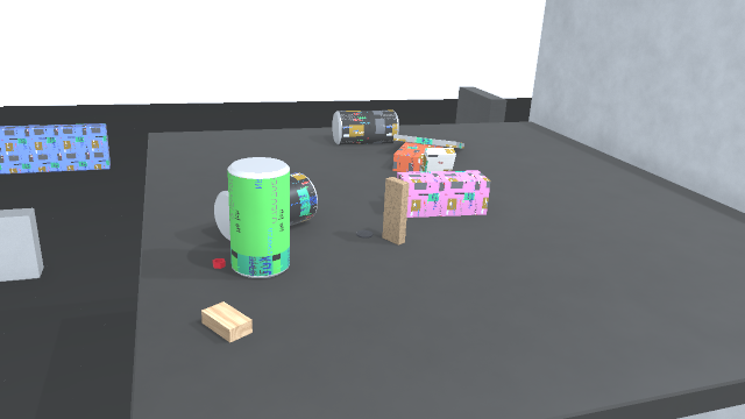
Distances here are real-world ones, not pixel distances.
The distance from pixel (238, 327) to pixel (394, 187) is 28.2 cm.
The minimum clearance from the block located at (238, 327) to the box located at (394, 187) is 25.4 cm.
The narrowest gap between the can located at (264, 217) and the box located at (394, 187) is 13.7 cm.
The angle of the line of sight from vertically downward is 69 deg.
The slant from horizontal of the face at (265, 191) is 90 deg.
